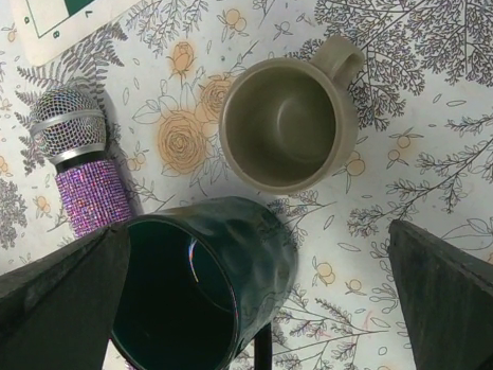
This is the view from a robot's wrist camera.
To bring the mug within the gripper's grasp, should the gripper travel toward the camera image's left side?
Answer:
yes
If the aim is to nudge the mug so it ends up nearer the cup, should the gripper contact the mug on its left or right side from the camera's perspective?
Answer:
left
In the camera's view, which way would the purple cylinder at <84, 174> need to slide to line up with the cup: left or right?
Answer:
right
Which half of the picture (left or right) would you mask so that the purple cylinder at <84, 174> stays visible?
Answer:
right
